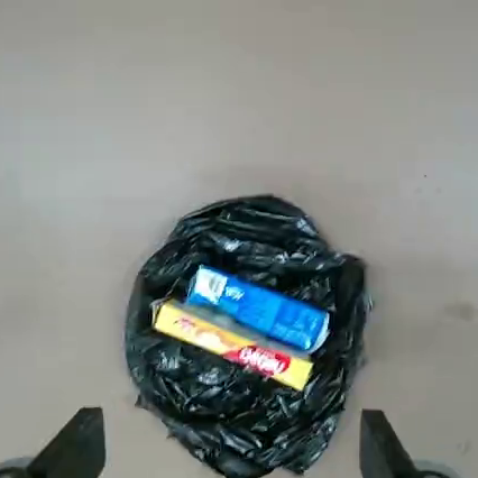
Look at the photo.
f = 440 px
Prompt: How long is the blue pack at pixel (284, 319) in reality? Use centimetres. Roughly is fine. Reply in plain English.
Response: around 18 centimetres

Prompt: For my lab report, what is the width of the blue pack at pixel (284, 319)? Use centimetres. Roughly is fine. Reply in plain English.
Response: 5 centimetres

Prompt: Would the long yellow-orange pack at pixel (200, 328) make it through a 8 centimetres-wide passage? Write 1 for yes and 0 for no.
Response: 1

